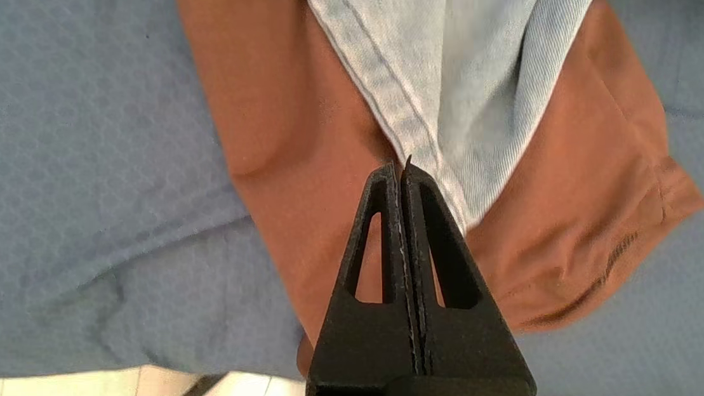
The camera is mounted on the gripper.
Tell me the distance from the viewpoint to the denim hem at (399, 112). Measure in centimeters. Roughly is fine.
17 centimeters
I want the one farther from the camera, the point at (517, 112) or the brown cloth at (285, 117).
The brown cloth at (285, 117)
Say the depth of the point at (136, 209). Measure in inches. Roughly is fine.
8 inches
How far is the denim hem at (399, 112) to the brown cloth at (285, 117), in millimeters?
61 millimeters
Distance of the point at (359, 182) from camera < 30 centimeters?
Yes
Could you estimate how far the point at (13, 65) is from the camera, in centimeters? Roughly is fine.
19 centimeters
